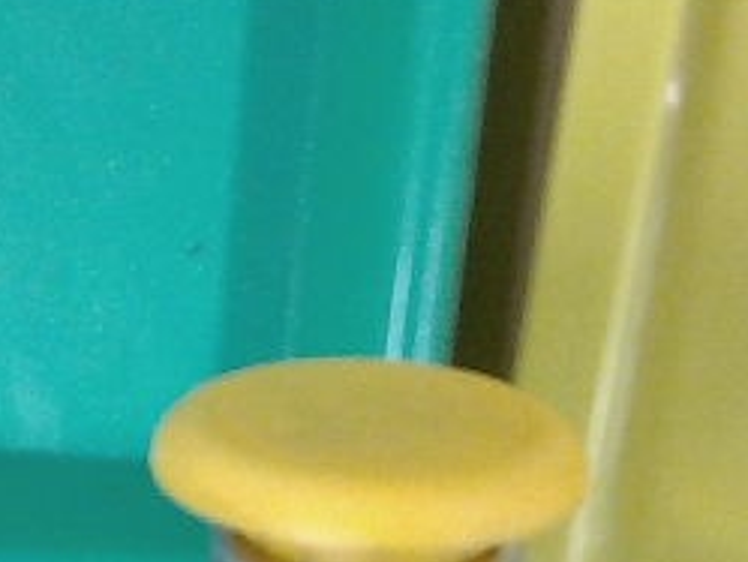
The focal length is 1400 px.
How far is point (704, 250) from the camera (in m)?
0.223
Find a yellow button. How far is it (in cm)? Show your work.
Pixel: (352, 467)
Opposite edges: (151, 467), (584, 467)
Size in the image = 584 - 151 = 433 px
Real size ≈ 4.0 cm
Depth = focal length × real size / size in the image = 1400 × 4.0 / 433 = 12.9 cm
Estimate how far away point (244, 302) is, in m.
0.224
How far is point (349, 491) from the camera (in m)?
0.120
